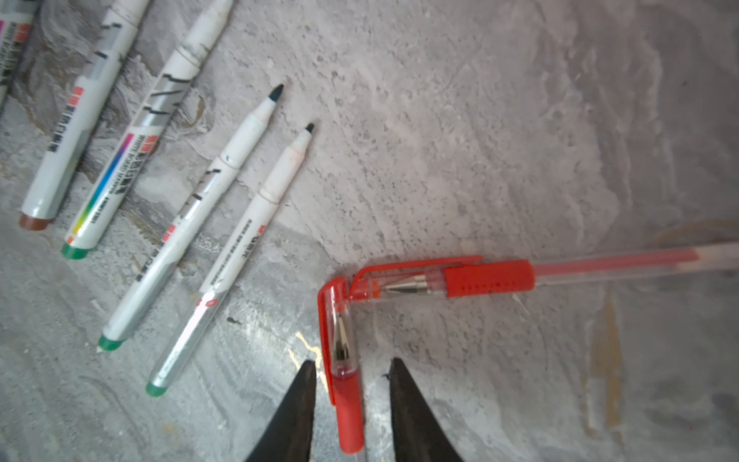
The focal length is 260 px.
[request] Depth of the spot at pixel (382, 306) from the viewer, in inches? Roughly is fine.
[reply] I'd say 4 inches.
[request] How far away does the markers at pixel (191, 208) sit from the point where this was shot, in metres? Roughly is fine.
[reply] Estimated at 0.10 metres.
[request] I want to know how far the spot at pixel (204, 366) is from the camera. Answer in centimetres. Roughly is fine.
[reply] Its depth is about 12 centimetres.
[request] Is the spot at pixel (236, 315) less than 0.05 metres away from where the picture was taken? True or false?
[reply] False.
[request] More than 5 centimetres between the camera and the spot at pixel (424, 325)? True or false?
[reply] True.
